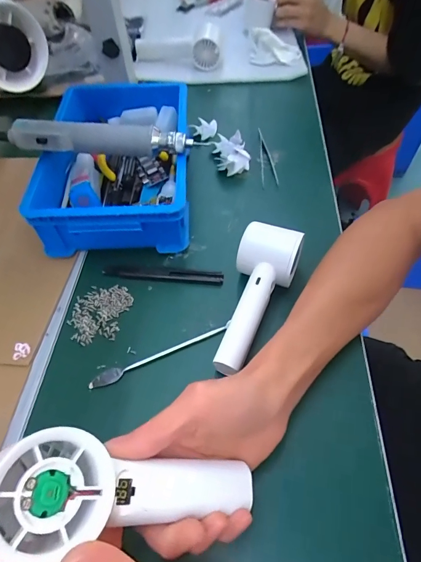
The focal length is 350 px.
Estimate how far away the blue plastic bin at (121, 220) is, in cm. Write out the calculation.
Edges: (103, 84), (103, 248)
Actual size across the line of sight: about 21.1 cm
Apparent size = 248 - 84 = 164 px
Depth = focal length * actual size / apparent size = 350 * 21.1 / 164 = 45.0 cm
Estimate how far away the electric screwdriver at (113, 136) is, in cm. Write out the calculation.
Edges: (7, 134), (197, 143)
Actual size across the line of sight: about 21.0 cm
Apparent size = sqrt((197 - 7)^2 + (143 - 134)^2) = 190 px
Depth = focal length * actual size / apparent size = 350 * 21.0 / 190 = 38.7 cm
